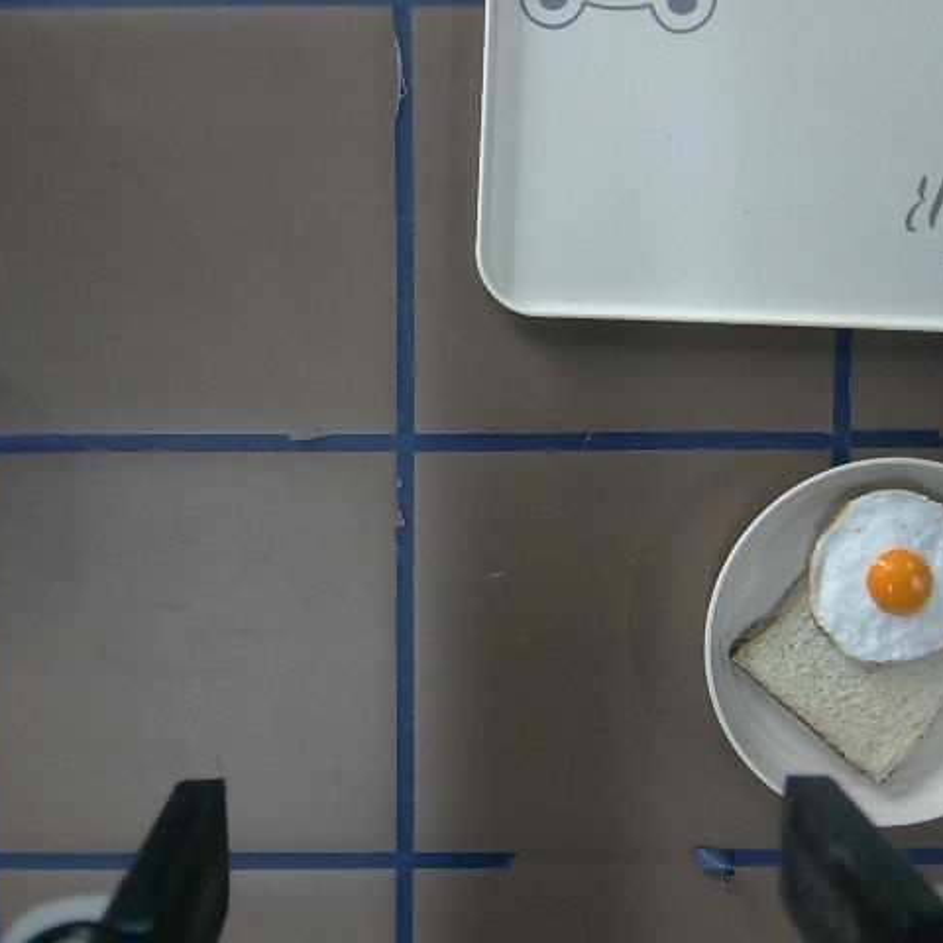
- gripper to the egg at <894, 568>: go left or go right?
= right
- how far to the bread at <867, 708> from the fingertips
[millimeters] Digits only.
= 410
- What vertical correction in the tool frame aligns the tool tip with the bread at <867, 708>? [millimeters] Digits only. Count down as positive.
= 106
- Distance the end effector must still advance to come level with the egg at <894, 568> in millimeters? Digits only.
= 318
